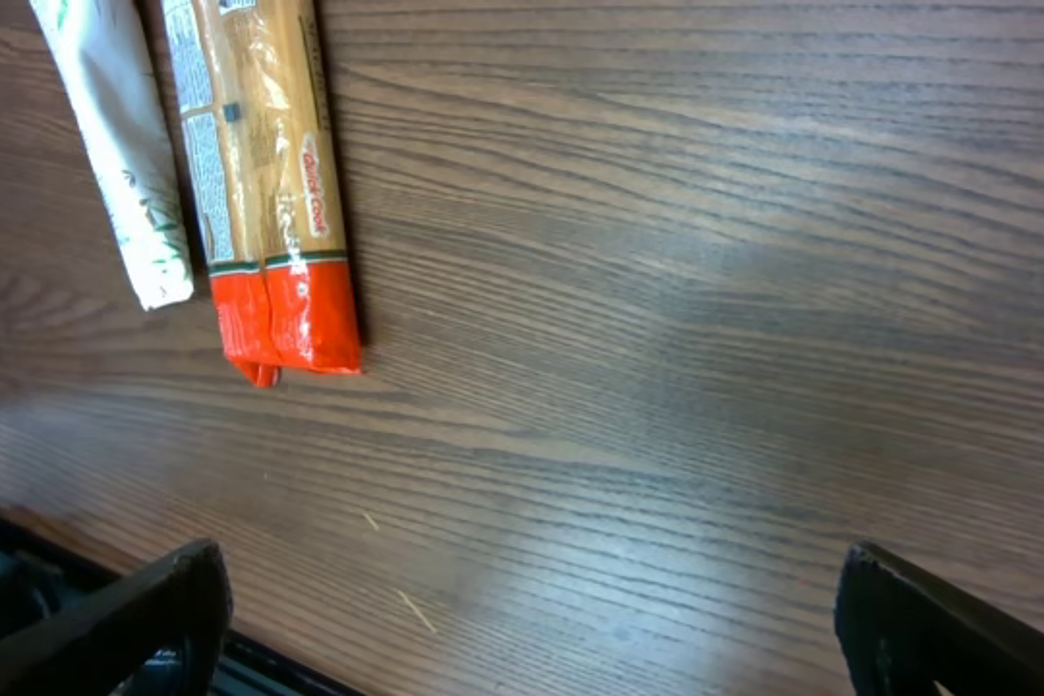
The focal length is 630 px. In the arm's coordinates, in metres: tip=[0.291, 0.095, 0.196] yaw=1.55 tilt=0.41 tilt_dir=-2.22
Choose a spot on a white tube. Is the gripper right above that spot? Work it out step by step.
White tube: pixel (95, 35)
Going straight down, the gripper lands at: (680, 341)
Gap right in the image ≈ -0.304 m
Gap up in the image ≈ 0.148 m
Image right, in the arm's axes = (cos(yaw), sin(yaw)) = (cos(1.55), sin(1.55)) = (0.021, 1.000)
Image up, in the arm's axes = (-sin(yaw), cos(yaw)) = (-1.000, 0.021)
Move = gap right × image right + gap up × image up = -0.304 × (0.021, 1.000) + 0.148 × (-1.000, 0.021) = (-0.154, -0.301) m
New position = tip + move = (0.291, 0.095) + (-0.154, -0.301) = (0.137, -0.206) m
Distance to move = √((-0.154)² + (-0.301)²) = 0.338 m
Lined up (within 0.02 m)? 0.338 ≥ 0.02, so no
